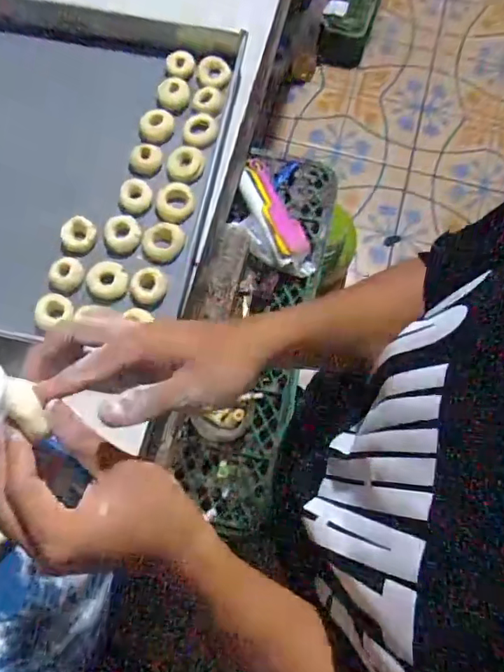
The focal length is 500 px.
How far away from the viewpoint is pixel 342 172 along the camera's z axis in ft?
5.441

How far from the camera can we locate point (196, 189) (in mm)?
623

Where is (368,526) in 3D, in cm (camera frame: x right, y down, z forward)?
(7.7, 12.5, 33.1)

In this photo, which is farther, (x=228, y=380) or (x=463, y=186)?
(x=463, y=186)

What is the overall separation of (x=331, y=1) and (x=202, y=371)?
6.094 ft

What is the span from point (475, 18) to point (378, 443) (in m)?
2.152

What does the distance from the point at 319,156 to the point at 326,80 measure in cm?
31.6

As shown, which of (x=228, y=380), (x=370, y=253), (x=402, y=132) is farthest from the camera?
(x=402, y=132)

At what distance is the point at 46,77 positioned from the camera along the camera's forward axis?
0.761 meters

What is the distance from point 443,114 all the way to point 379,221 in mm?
546

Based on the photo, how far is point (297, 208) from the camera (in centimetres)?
80.5

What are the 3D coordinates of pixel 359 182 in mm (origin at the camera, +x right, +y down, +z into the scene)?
(356, -508, 1673)

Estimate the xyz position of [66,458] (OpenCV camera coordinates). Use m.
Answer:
(-0.114, 0.075, 0.311)

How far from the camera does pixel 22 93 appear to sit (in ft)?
2.566

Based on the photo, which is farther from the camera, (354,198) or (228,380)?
(354,198)

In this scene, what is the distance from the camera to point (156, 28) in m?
0.675

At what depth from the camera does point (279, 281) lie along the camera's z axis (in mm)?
783

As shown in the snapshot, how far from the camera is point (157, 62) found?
71.5 cm

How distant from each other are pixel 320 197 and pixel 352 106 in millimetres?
1124

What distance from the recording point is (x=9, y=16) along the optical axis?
2.252ft

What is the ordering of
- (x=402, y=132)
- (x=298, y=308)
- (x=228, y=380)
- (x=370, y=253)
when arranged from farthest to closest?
(x=402, y=132), (x=370, y=253), (x=298, y=308), (x=228, y=380)

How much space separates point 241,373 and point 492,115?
1.921m
